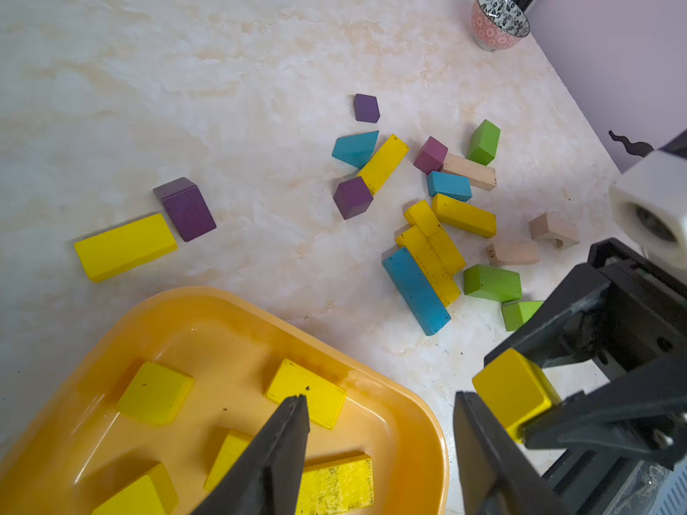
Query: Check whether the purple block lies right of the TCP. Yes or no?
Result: no
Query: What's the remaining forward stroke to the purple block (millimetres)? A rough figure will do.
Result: 187 millimeters
